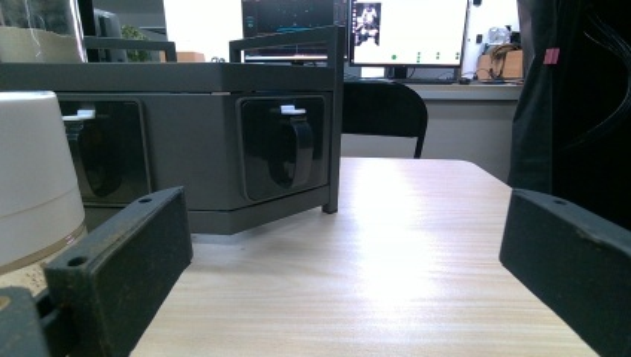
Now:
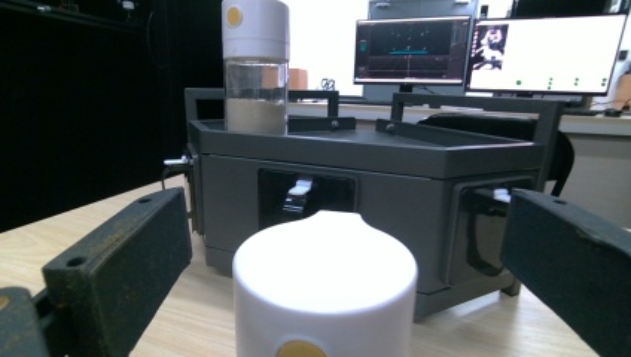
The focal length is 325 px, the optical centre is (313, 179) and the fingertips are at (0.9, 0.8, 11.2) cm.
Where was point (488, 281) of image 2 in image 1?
[299, 199]
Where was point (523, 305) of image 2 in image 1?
[338, 219]
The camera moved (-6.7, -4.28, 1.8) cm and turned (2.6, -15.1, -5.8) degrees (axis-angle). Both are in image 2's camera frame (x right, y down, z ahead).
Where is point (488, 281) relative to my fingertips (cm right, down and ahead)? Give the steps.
Same point in image 1: (299, 199)
Lens distortion: small
Corrected for the turn = (299, 199) rotated by (-2.6, 15.1, 5.8) degrees = (383, 217)
Shift in x = 383 - 488 = -105 px
Pixels from centre = 383 - 313 = 70 px
Depth = (focal length * move right - pixels from centre * move ahead) / shift = (325 * (-6.7) - 70 * 1.8) / (-105) = (-2177.5 - 126) / (-105) = -2303.5 / (-105) = 21.9 cm
Right of the camera: about 11.9 cm
Down from the camera: about 7.0 cm
Offset = (right, down, depth) - fingertips = (11.9, 7.0, 21.9) - (0.9, 0.8, 11.2) = (11.0, 6.2, 10.7) cm
If I closed now, would that point be between the fingertips? no
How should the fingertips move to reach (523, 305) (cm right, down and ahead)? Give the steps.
Same point in image 1: (338, 219)
Lens distortion: small
Corrected for the turn = (338, 219) rotated by (-2.6, 15.1, 5.8) degrees = (423, 244)
Shift in x = 423 - 523 = -100 px
Pixels from centre = 423 - 313 = 110 px
Depth = (focal length * move right - pixels from centre * move ahead) / shift = (325 * (-6.7) - 110 * 1.8) / (-100) = (-2177.5 - 198) / (-100) = -2375.5 / (-100) = 23.8 cm
Right of the camera: about 15.5 cm
Down from the camera: about 9.4 cm
Offset = (right, down, depth) - fingertips = (15.5, 9.4, 23.8) - (0.9, 0.8, 11.2) = (14.6, 8.6, 12.6) cm
If I closed now, would that point be between the fingertips? no
